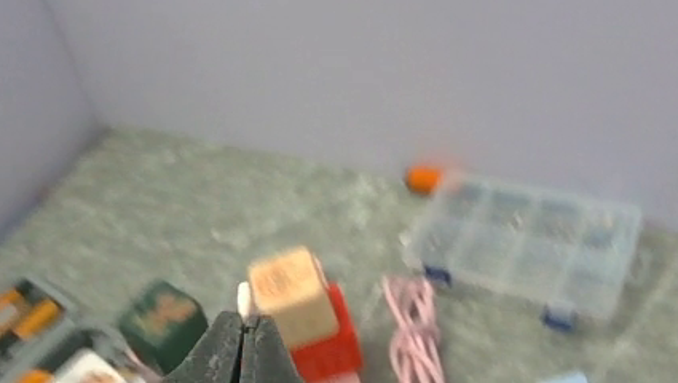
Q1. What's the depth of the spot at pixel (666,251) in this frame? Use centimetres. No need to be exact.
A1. Roughly 71 centimetres.

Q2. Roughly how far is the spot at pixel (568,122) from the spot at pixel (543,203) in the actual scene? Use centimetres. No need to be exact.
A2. About 10 centimetres, straight-line.

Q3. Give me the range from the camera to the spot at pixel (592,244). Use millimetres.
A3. It's about 687 millimetres away.

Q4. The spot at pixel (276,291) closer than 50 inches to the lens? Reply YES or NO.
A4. YES

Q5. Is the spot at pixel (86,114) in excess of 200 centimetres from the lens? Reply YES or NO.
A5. NO

